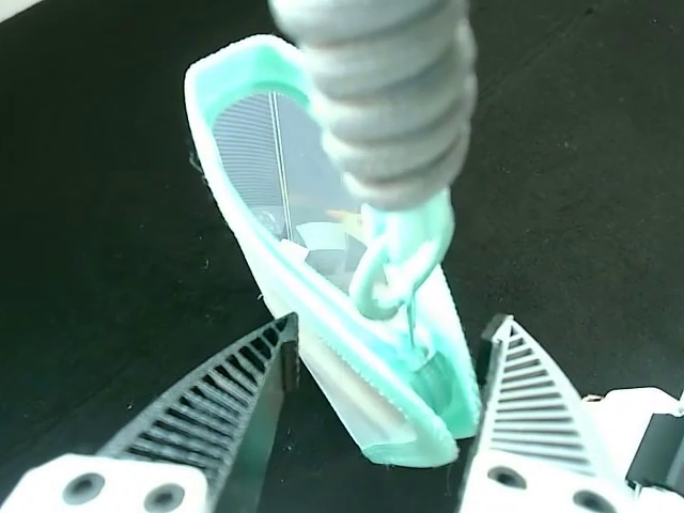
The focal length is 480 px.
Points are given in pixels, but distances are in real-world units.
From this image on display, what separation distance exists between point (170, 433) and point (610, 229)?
355 mm

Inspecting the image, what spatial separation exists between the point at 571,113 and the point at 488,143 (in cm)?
7.4

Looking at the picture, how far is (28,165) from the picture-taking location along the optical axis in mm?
385

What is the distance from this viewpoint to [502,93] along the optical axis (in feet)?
1.335

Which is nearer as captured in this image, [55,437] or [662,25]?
[55,437]

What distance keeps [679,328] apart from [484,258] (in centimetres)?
13.7

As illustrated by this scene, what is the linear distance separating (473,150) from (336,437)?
24.0cm

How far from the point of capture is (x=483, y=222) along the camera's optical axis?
1.181ft

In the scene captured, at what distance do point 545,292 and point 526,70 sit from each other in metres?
0.199

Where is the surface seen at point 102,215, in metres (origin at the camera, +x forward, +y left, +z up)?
(0.369, 0.182, 0.031)

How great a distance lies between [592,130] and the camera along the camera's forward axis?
38.7cm

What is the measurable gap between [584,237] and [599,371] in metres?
0.096

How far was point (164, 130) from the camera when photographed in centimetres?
39.7

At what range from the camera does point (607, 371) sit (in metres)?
0.320

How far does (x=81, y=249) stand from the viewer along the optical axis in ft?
1.175

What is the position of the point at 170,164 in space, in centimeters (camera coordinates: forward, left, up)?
(38.6, 13.6, 7.3)

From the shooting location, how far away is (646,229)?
35.6 centimetres

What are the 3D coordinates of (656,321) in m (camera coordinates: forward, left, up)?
(0.331, -0.216, -0.045)

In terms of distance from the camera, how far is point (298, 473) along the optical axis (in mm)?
303
